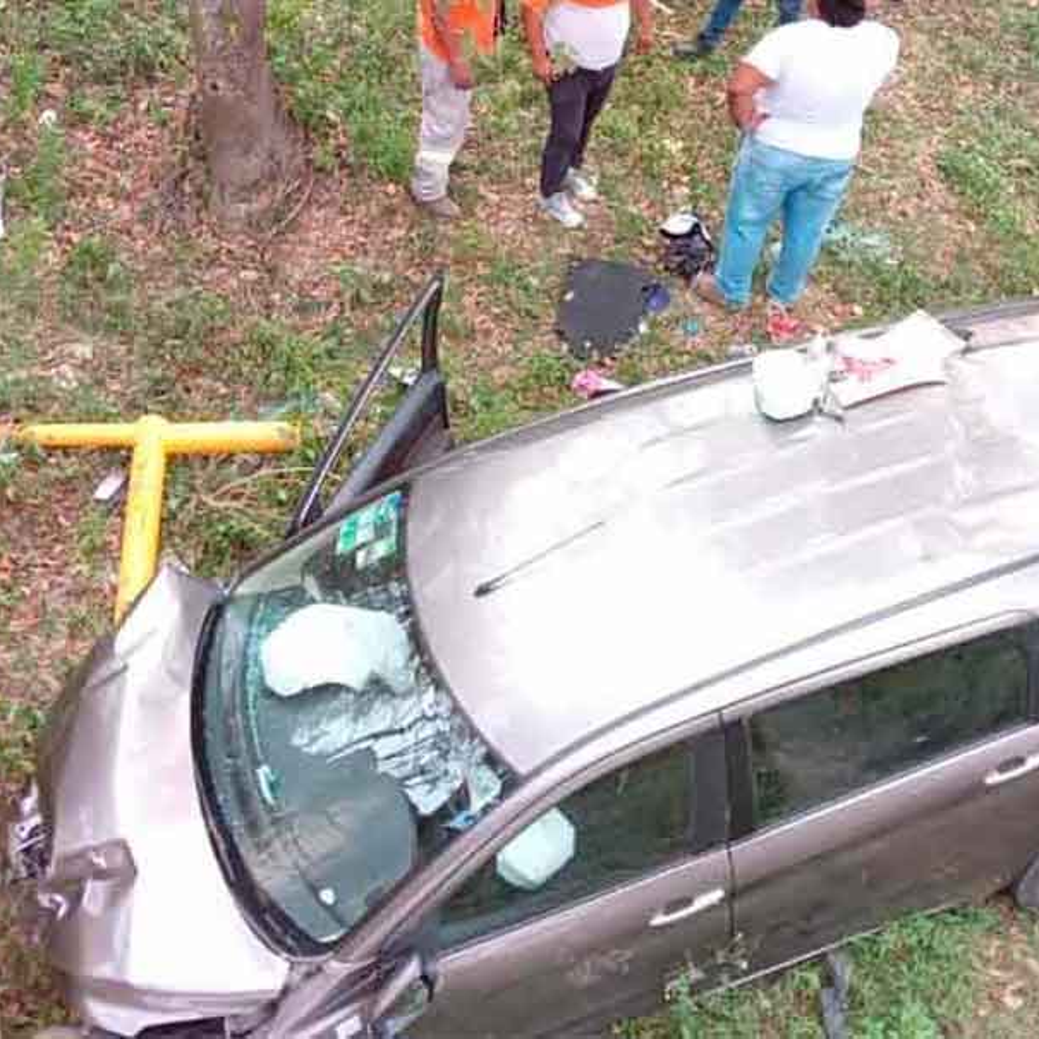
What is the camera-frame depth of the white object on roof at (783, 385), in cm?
426.6
